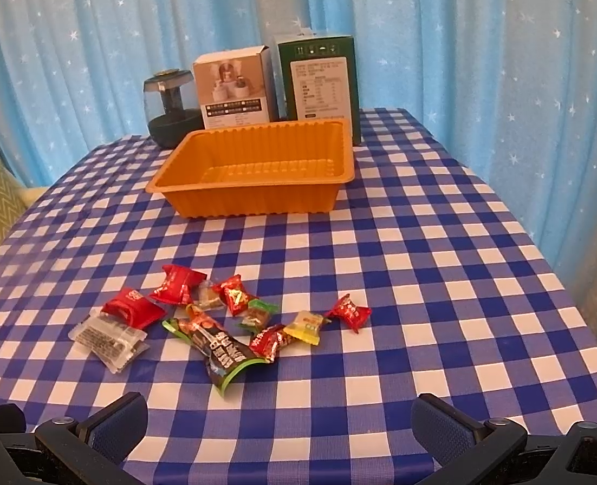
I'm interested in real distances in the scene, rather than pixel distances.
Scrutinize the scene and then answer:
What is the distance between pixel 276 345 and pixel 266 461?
0.105 m

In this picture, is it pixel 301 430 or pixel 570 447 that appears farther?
pixel 301 430

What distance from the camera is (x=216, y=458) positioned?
0.845 feet

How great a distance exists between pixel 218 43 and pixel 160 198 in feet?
1.942

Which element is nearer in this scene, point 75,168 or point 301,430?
point 301,430

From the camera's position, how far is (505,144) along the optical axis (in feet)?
3.044

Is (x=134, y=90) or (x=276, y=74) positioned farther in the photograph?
(x=134, y=90)

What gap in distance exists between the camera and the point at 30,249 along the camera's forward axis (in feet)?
1.818

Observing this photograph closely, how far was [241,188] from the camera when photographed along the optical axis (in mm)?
507

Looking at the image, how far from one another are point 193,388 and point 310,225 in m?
0.262

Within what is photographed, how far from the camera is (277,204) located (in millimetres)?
527

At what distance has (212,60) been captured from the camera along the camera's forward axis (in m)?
0.710

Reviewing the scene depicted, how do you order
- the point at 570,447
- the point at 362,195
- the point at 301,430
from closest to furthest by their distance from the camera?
the point at 570,447, the point at 301,430, the point at 362,195

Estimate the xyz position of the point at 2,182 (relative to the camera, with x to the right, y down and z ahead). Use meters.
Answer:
(-1.077, -0.263, 1.198)

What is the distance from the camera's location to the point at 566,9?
67.2 centimetres

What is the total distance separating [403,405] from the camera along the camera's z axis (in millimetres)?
285

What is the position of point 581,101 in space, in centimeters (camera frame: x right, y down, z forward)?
(70.4, -38.0, 79.2)

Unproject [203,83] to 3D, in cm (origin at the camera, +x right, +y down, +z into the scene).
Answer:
(-17.9, -31.5, 73.4)

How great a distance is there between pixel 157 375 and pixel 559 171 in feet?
3.441

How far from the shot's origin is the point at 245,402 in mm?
302

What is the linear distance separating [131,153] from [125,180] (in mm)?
169

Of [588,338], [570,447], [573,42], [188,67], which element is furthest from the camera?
[188,67]

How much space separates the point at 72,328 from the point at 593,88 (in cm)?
117.5
